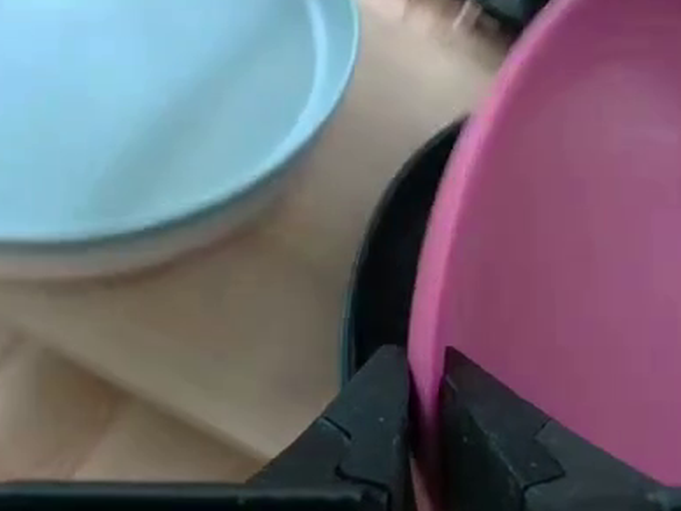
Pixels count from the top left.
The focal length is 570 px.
How far ahead of the fingertips is the black plate seen at (369, 290), measured along the gripper's pointing direction?
=> 2.1 inches
Distance from the jaw tips to the pale plate seen at (71, 253) along the approach axis?
=> 1.7 inches
Is the pale plate seen at (71, 253) rightward of where the gripper currently is? Write 1 for yes and 0 for no.
=> 0
which way to nudge the arm for the black plate seen at (369, 290), left or right
=> Left
